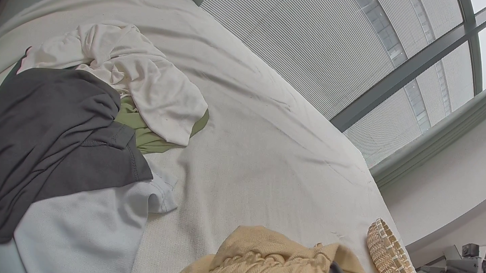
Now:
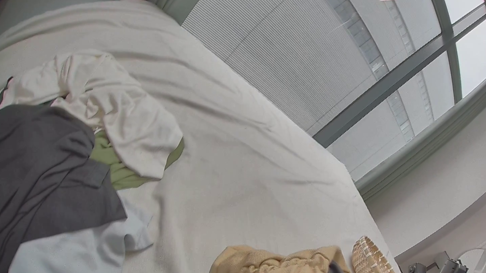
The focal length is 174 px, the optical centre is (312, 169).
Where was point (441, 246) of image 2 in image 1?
[451, 240]
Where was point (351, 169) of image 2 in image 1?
[365, 156]
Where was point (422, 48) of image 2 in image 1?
[442, 37]
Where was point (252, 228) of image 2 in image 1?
[274, 200]
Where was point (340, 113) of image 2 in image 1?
[357, 99]
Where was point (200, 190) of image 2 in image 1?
[224, 159]
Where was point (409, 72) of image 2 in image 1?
[428, 61]
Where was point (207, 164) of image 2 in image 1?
[231, 136]
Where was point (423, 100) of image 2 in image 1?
[441, 90]
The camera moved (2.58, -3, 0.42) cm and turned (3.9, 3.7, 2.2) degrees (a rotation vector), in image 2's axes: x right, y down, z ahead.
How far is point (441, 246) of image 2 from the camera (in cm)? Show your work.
Same point in image 1: (451, 240)
Lens distortion: too large to triangulate
Depth by eye ≈ 187.8 cm
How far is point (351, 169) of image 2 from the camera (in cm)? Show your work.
Same point in image 1: (365, 156)
Lens distortion: small
Corrected for the turn = (365, 156) rotated by (-3.9, -3.7, -2.2) degrees = (352, 166)
Shift in y = 166 - 169 = -3 px, too small to triangulate
Depth by eye ≈ 182.7 cm
